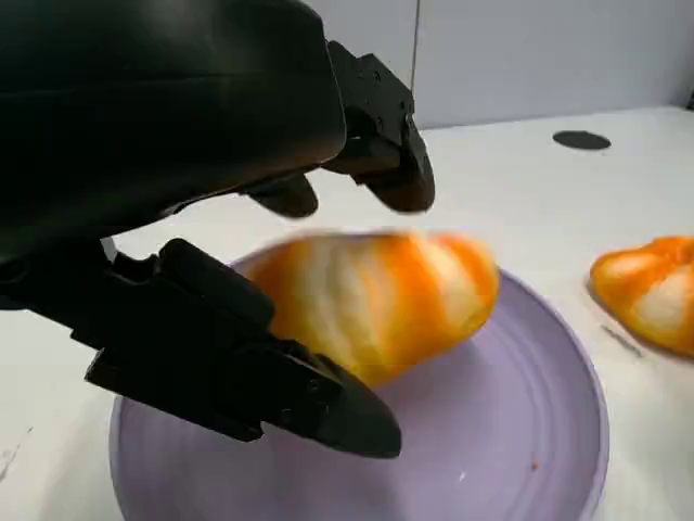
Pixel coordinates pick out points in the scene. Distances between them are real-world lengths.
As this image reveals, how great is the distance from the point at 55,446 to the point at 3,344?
0.265ft

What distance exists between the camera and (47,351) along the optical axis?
22.2 cm

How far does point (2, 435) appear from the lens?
186 millimetres

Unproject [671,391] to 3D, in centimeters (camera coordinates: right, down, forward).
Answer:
(14.1, 5.8, 18.7)

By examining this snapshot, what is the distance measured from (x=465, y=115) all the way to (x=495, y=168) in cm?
9.6

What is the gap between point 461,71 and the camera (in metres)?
0.398

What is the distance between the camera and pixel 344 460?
16.5cm

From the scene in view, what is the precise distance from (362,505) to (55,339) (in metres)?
0.187

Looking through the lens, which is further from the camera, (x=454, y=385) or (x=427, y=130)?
(x=427, y=130)

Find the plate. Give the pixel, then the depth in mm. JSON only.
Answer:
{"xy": [521, 435], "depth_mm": 166}

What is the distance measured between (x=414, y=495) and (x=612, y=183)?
296mm

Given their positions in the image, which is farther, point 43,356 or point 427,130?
point 427,130

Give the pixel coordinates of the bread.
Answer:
[380, 299]

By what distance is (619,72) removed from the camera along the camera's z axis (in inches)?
16.91

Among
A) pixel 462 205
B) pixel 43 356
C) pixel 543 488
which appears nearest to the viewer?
pixel 543 488

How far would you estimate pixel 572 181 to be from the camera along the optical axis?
1.114ft

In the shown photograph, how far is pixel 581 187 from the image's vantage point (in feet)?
1.091

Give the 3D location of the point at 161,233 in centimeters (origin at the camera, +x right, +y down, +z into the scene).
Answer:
(-13.9, -2.1, 30.9)

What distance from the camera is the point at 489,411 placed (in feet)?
0.577
